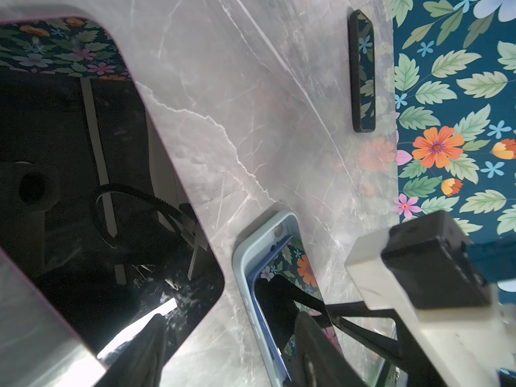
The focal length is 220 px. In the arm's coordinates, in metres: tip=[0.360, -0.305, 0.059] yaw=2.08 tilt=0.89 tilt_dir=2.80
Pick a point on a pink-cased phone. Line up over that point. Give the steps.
Pink-cased phone: pixel (32, 153)
Spot straight below the gripper: (184, 300)
Error right in the image ≈ -0.066 m
Error up in the image ≈ 0.065 m
Image right, in the arm's axes = (cos(yaw), sin(yaw)) = (cos(2.08), sin(2.08)) = (-0.487, 0.873)
Image up, in the arm's axes = (-sin(yaw), cos(yaw)) = (-0.873, -0.487)
Move = error right · image right + error up · image up = -0.066 · (-0.487, 0.873) + 0.065 · (-0.873, -0.487) = (-0.025, -0.089) m
Goal = tip + move = (0.360, -0.305) + (-0.025, -0.089) = (0.335, -0.394) m
Distance to move = √((-0.025)² + (-0.089)²) = 0.092 m
Lined up before moving (within 0.02 m)? 0.092 ≥ 0.02, so no
